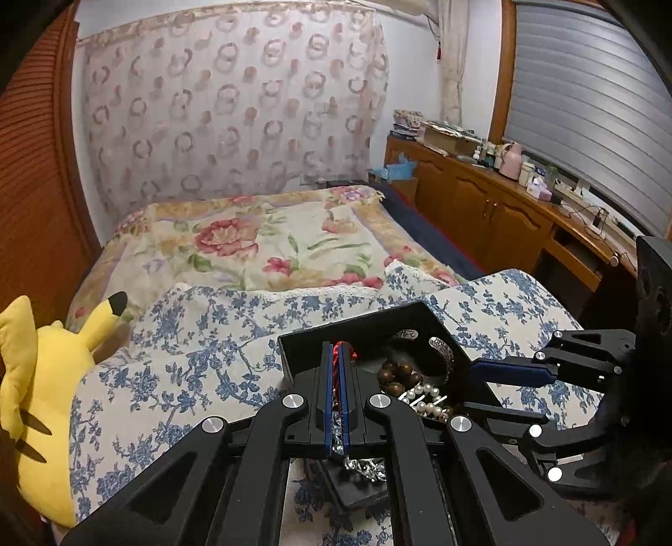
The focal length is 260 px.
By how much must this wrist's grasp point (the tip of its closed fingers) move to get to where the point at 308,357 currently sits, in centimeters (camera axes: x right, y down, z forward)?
(-2.1, 2.1, 6.6)

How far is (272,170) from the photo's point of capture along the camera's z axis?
1.778 meters

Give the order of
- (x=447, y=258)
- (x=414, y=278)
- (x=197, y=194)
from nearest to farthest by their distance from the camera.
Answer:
(x=414, y=278), (x=447, y=258), (x=197, y=194)

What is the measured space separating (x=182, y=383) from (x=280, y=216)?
0.945 metres

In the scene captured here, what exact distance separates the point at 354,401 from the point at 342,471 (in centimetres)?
12.0

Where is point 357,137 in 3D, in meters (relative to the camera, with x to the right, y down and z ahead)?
(0.174, -1.174, 1.800)

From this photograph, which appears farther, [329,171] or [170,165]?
[329,171]

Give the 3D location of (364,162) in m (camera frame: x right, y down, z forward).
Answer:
(0.237, -1.020, 1.959)

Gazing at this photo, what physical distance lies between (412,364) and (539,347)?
193 mm

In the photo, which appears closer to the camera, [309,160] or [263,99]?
[263,99]

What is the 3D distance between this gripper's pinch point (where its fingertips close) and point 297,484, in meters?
0.113

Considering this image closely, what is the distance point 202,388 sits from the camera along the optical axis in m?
0.196

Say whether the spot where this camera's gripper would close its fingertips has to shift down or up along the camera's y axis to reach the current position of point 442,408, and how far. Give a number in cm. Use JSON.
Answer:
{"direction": "down", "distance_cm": 6.3}

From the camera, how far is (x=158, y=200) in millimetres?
1522

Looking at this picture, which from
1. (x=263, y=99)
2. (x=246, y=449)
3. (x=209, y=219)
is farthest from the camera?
(x=263, y=99)

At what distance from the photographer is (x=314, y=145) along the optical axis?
1758 mm

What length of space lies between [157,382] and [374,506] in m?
0.211

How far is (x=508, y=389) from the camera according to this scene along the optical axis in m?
0.208

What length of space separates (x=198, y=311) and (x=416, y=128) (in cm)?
197.1

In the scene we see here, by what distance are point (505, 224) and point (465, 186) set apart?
361mm

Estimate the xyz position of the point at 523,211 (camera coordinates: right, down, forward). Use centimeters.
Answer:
(97.2, -38.6, 103.8)

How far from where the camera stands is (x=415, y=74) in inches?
61.35

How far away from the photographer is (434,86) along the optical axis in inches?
62.79

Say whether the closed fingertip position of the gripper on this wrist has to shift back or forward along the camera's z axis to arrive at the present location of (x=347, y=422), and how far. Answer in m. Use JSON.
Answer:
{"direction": "back", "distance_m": 0.057}

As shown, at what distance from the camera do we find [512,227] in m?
1.123

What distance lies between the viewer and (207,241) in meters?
0.885

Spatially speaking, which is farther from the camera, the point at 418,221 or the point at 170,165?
the point at 170,165
